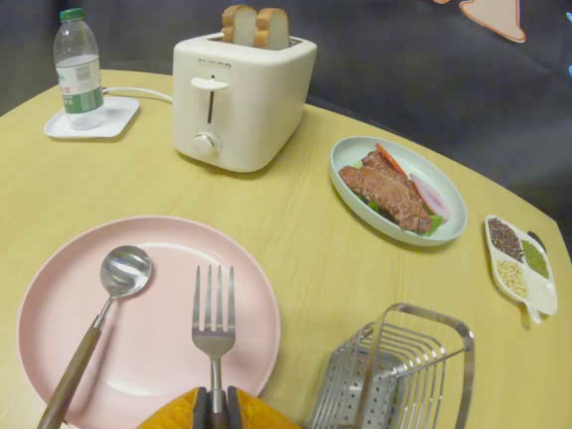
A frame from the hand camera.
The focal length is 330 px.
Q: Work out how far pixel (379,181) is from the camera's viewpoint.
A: 38.4 cm.
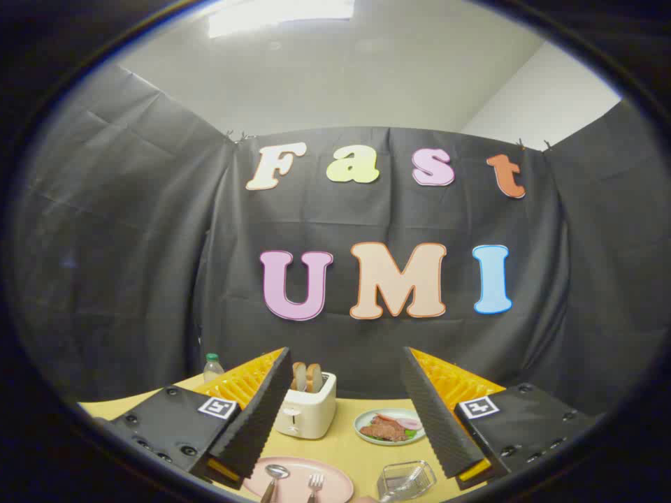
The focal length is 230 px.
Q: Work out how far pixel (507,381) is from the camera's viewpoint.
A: 57.5 cm.
